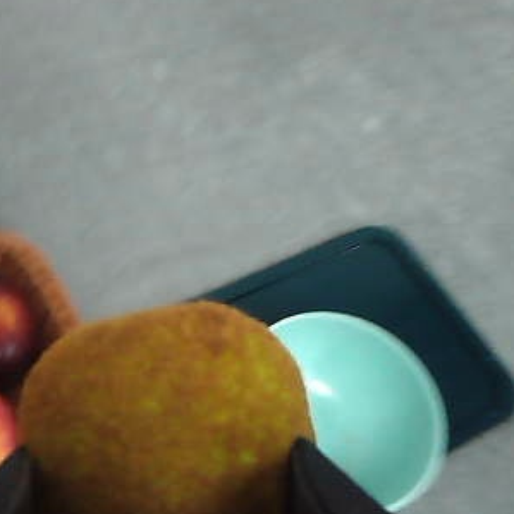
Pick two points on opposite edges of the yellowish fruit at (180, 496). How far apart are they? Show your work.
Real size ≈ 3.5 cm
Opposite edges: (42, 496), (282, 496)
Size in pixels = 282 - 42 = 240 px
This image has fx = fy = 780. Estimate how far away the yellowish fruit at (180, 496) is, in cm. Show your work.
Depth = focal length × real size / size in pixels = 780 × 3.5 / 240 = 11.4 cm
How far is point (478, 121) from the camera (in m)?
0.66
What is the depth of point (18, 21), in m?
0.64
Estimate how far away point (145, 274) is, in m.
0.54
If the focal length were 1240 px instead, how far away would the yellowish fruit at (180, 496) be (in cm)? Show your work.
Depth = focal length × real size / size in pixels = 1240 × 3.5 / 240 = 18.1 cm
